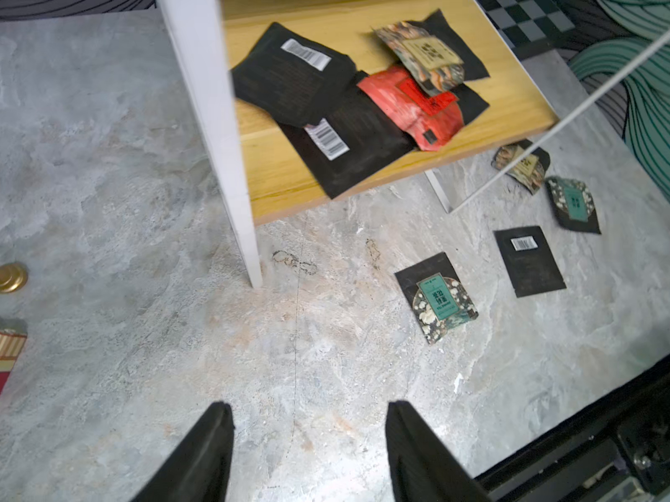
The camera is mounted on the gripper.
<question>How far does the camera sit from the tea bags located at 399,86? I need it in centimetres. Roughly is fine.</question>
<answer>22 centimetres.</answer>
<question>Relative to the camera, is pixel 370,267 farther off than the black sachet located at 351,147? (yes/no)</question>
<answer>Yes.</answer>
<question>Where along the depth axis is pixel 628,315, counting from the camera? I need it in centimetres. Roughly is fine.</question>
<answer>43 centimetres.</answer>
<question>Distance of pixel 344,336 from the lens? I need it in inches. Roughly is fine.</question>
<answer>13 inches.</answer>
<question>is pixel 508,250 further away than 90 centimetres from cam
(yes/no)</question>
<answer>No.</answer>
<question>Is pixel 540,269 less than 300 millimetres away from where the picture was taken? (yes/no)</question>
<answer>No.</answer>
